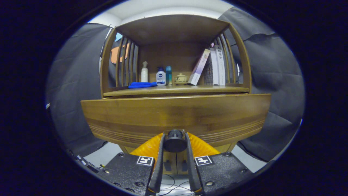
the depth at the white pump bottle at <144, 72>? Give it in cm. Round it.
About 51 cm
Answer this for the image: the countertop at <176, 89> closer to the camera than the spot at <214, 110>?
No
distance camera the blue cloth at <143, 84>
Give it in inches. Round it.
About 17 in
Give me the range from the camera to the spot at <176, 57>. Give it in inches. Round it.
About 21 in
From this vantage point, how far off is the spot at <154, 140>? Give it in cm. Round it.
About 11 cm
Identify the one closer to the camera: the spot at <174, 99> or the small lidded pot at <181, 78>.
The spot at <174, 99>
